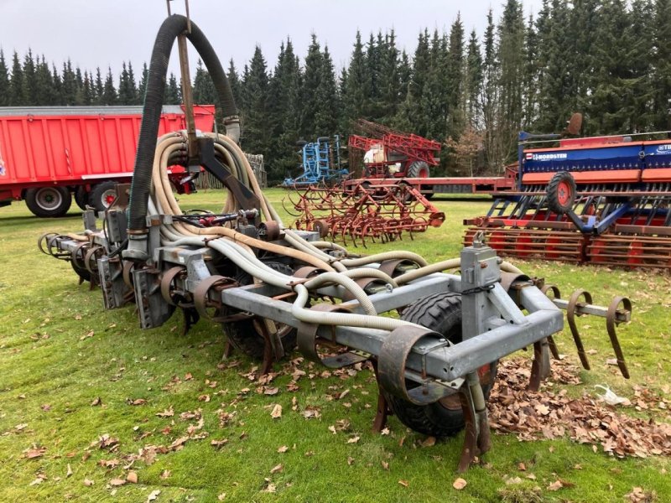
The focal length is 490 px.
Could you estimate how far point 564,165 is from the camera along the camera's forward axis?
348 inches

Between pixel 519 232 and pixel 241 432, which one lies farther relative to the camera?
pixel 519 232

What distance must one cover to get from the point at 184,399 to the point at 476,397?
2.12 meters

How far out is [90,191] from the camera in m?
15.2

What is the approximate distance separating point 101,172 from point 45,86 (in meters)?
44.4

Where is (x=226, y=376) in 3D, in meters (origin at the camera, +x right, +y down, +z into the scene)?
(-0.85, 0.98, 3.81)

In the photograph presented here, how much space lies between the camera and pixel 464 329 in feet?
8.33

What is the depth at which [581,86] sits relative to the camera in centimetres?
2981

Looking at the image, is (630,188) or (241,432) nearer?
(241,432)

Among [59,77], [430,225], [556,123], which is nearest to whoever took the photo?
[430,225]

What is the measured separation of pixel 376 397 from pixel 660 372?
2.10 metres

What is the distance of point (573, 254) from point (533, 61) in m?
30.1

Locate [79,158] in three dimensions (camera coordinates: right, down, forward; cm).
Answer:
(-758, -274, 1450)

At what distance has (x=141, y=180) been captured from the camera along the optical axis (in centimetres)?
402

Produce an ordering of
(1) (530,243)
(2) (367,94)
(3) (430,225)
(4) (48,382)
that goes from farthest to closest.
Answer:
(2) (367,94)
(3) (430,225)
(1) (530,243)
(4) (48,382)

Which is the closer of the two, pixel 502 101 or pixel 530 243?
pixel 530 243

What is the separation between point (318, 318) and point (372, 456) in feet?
2.91

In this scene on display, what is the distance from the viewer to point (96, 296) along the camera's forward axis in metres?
6.30

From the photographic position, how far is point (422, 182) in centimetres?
1672

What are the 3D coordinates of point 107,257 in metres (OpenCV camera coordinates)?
(-2.23, 0.06, 4.79)

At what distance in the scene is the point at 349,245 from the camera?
389 inches

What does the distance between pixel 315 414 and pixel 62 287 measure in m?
5.31

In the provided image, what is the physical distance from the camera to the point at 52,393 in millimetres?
3664
